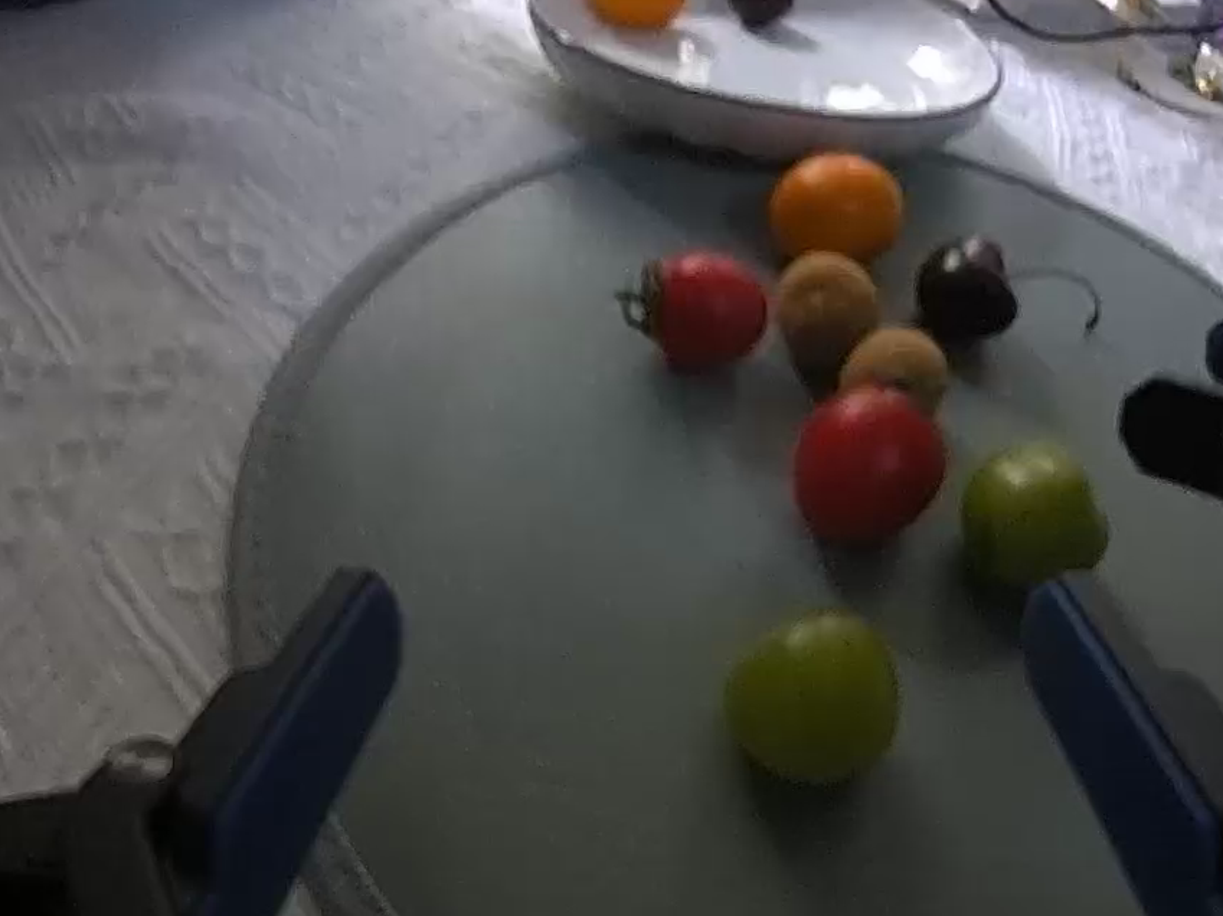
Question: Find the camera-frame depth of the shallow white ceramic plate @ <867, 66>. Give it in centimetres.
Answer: About 34.9 centimetres.

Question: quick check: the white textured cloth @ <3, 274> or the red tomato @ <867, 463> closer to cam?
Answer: the red tomato

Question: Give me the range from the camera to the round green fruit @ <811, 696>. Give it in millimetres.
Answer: I'd say 127 millimetres.

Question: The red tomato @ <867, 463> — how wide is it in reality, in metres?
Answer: roughly 0.030 metres

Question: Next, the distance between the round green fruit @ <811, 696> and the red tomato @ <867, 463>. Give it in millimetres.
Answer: They're about 50 millimetres apart.

